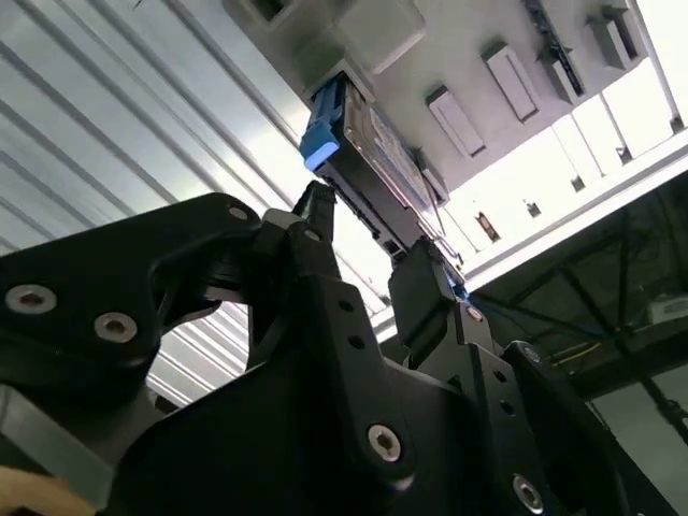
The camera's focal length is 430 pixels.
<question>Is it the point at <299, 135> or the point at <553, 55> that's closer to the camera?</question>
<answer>the point at <553, 55></answer>
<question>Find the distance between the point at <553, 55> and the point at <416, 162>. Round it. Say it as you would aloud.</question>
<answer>four inches</answer>
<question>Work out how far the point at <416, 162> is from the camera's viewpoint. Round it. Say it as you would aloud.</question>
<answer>twelve inches</answer>
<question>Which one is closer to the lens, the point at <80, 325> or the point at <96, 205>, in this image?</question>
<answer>the point at <80, 325></answer>
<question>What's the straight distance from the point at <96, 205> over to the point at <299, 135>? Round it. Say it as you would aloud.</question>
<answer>eight inches</answer>
